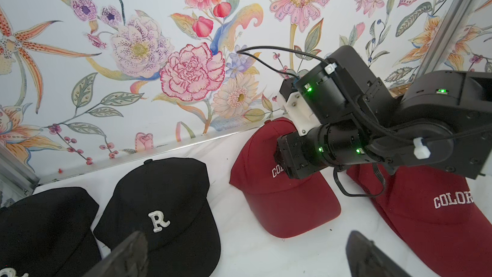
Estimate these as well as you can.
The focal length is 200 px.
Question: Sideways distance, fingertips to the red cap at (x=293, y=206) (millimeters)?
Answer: 81 millimeters to the right

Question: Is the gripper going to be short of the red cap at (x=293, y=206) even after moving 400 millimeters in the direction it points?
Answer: no

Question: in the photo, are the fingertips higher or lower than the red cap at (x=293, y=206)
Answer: lower

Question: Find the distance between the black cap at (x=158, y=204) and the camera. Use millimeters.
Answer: 327 millimeters

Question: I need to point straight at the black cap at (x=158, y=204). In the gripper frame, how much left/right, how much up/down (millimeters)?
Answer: 143 millimeters to the left, 162 millimeters down

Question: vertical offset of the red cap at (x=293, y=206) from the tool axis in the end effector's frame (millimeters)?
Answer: 189 millimeters down

